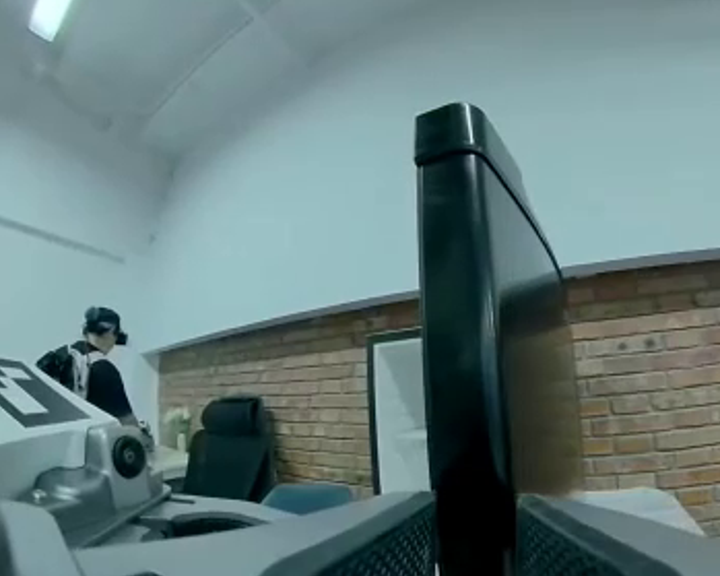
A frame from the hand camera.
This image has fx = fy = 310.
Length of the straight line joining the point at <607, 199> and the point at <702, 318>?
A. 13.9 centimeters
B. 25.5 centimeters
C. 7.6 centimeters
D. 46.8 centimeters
D
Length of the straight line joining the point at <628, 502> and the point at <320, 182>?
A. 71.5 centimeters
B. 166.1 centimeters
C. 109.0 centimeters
B
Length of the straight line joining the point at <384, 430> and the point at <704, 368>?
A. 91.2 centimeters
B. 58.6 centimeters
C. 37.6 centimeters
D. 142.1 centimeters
A
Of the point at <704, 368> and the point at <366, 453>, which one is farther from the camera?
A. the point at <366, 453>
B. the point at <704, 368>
A
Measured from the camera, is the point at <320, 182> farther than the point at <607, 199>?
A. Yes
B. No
A
